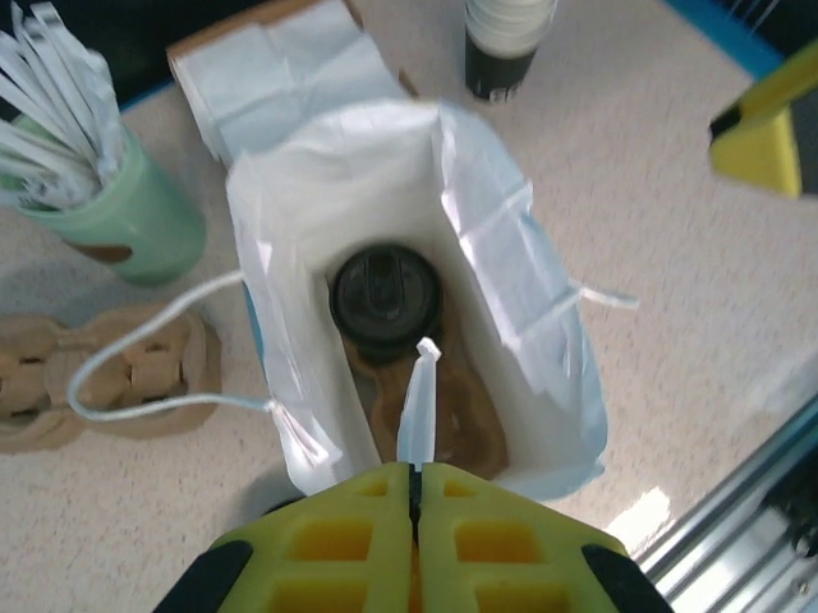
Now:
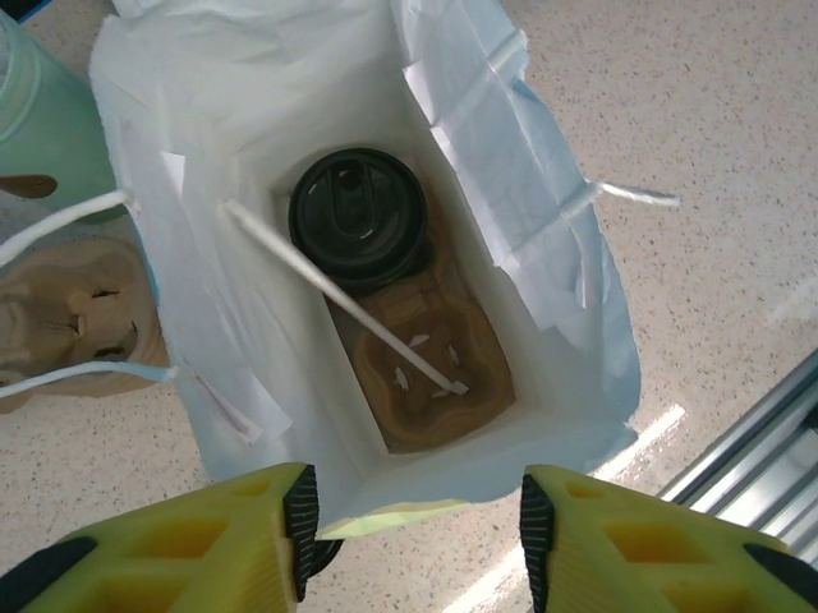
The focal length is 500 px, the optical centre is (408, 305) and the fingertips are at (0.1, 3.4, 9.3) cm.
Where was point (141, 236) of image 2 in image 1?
[253, 304]
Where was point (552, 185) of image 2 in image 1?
[548, 287]
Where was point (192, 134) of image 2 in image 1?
[272, 227]
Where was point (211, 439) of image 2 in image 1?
[291, 455]
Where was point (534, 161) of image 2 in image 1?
[535, 269]
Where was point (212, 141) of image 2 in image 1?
[282, 231]
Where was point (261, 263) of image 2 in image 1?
[308, 331]
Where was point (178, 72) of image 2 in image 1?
[273, 185]
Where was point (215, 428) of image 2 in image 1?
[293, 448]
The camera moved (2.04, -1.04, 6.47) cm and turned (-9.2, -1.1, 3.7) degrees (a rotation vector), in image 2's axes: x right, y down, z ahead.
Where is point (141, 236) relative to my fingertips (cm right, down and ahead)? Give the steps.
Same point in image 1: (253, 304)
Lens distortion: small
Without the rotation = (253, 304) rotated by (9.2, 1.1, -3.7) degrees = (259, 233)
Disparity in x = 259 - 141 = 118 px
Pixels from centre = 259 - 408 = -149 px
Depth = (focal length · move right - pixels from centre · move ahead) / disparity = (500 · 2.04 - (-149) · 6.47) / 118 = (1020 - (-964.03)) / 118 = 1984.03 / 118 = 16.8 cm
Right of the camera ≈ -9.1 cm
Down from the camera ≈ -2.4 cm
Offset = (right, down, depth) - fingertips = (-9.1, -2.4, 16.8) - (0.1, 3.4, 9.3) = (-9.2, -5.8, 7.5) cm
Between the fingers? no
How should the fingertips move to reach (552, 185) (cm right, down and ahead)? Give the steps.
Same point in image 1: (548, 287)
Lens distortion: small
Without the rotation = (548, 287) rotated by (9.2, 1.1, -3.7) degrees = (557, 196)
Disparity in y = 196 - 185 = 11 px
Pixels from centre = 196 - 305 = -109 px
Depth = (focal length · move down - pixels from centre · move ahead) / disparity = (500 · (-1.04) - (-109) · 6.47) / 11 = (-520 - (-705.23)) / 11 = 185.23 / 11 = 16.8 cm
Right of the camera = (x - centre x) · depth / focal length = (552 - 408) · 16.8 / 500 = 4.8 cm
Down from the camera = (y - centre y) · depth / focal length = (185 - 305) · 16.8 / 500 = -4.0 cm
Offset = (right, down, depth) - fingertips = (4.8, -4.0, 16.8) - (0.1, 3.4, 9.3) = (4.7, -7.4, 7.5) cm
Between the fingers? no
